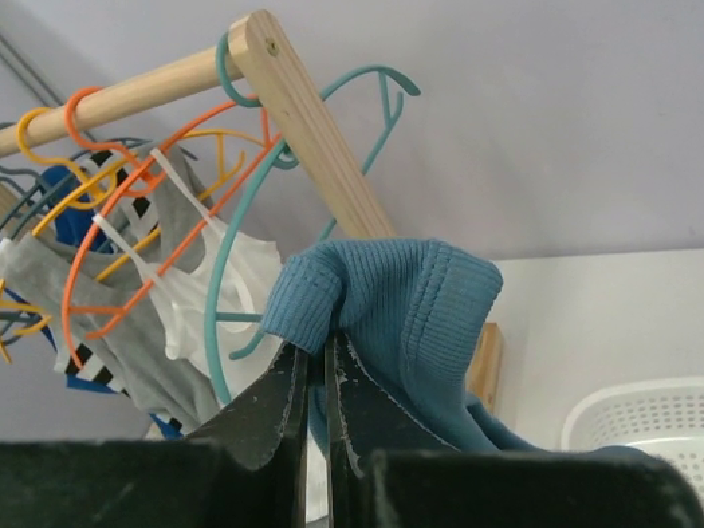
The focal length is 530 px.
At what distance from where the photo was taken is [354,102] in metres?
0.753

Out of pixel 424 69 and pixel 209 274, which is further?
pixel 424 69

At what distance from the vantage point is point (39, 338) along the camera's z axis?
877mm

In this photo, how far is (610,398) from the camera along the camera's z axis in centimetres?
58.6

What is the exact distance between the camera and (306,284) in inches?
4.94

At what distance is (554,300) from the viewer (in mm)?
800

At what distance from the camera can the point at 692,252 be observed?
758 millimetres

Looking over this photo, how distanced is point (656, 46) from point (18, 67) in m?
0.935

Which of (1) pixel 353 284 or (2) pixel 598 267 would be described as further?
(2) pixel 598 267

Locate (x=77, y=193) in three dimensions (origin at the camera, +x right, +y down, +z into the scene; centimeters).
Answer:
(-29.6, -7.6, 55.2)

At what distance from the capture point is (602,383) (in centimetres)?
68.6

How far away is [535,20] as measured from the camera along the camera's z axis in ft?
1.944

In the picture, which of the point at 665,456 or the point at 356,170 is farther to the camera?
the point at 665,456

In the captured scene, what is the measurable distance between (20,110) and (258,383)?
38.48 inches

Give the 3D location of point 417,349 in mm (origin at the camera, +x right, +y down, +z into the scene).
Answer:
(17, 22, 136)

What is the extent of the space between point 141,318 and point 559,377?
0.543 m

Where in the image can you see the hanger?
(366,70)

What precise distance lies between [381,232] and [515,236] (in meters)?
0.446
